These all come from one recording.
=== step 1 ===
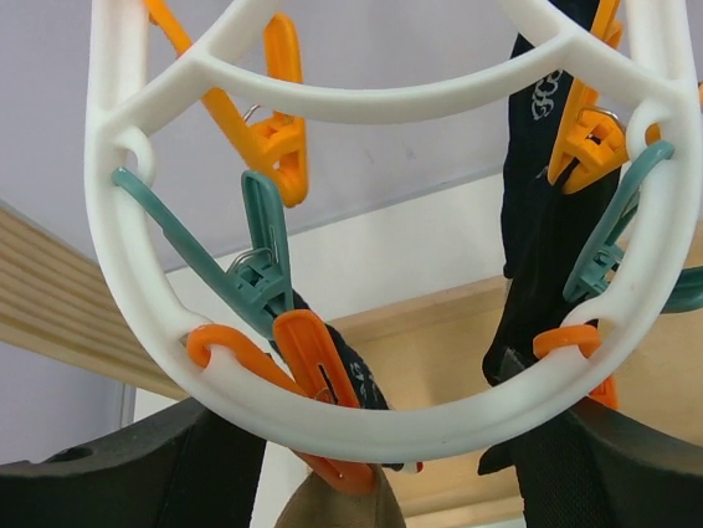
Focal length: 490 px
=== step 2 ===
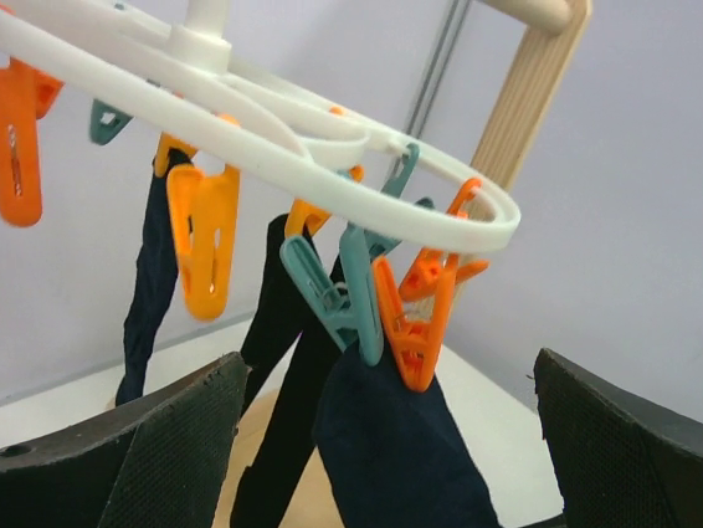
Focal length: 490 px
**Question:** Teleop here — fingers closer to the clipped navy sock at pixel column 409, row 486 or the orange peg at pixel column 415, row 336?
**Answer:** orange peg

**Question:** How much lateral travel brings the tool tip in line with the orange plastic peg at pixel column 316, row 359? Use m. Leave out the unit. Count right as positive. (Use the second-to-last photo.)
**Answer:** -0.015

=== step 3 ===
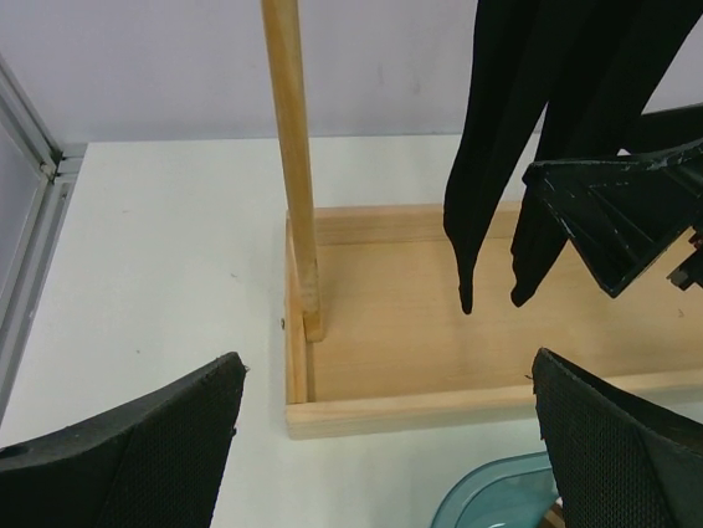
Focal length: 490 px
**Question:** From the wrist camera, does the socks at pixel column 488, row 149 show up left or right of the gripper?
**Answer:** right

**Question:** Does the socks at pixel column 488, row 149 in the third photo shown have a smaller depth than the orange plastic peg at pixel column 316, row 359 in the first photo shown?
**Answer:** no

